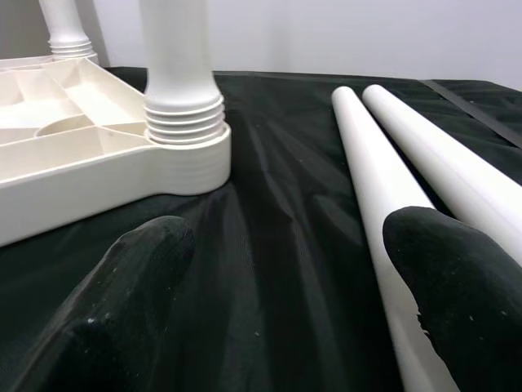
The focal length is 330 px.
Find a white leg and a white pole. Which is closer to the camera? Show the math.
White leg: pixel (69, 42), depth ≈ 44.8 cm
White pole: pixel (479, 193), depth ≈ 15.8 cm
Comparison: 15.8 < 44.8
Answer: white pole
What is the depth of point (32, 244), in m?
0.170
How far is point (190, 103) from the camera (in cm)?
19.0
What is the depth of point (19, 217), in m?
0.169
